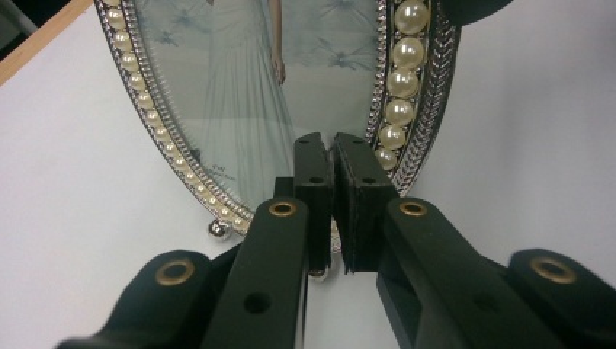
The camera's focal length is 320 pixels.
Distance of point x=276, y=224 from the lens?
7 cm
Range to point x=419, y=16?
9 cm
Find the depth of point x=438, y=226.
7 cm
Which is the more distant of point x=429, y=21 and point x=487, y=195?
point x=487, y=195
